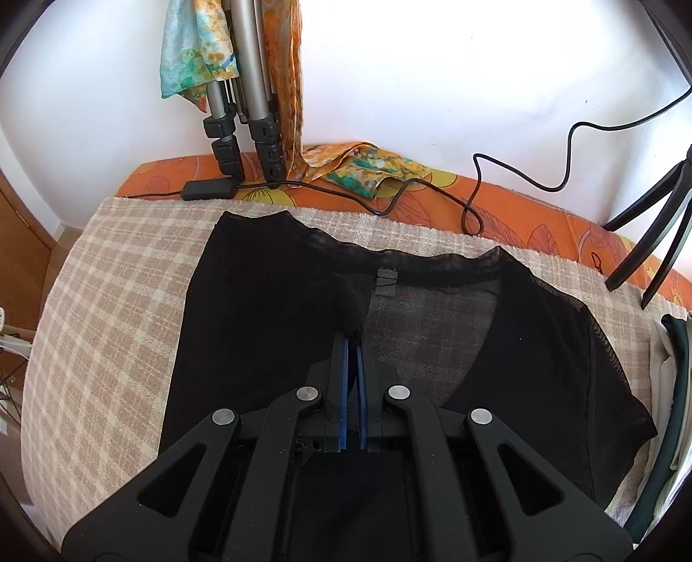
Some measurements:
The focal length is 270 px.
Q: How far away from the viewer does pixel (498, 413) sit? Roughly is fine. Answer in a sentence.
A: From where the picture was taken, pixel (498, 413) is about 12 cm away.
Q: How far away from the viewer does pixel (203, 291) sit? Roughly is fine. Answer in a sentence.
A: From where the picture was taken, pixel (203, 291) is about 17 cm away.
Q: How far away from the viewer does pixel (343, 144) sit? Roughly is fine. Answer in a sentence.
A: From where the picture was taken, pixel (343, 144) is about 24 cm away.
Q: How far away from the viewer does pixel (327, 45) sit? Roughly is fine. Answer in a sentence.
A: From where the picture was taken, pixel (327, 45) is about 16 cm away.
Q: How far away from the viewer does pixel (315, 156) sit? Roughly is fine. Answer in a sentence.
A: From where the picture was taken, pixel (315, 156) is about 23 cm away.
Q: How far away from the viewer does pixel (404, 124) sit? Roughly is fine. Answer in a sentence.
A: From where the picture was taken, pixel (404, 124) is about 21 cm away.
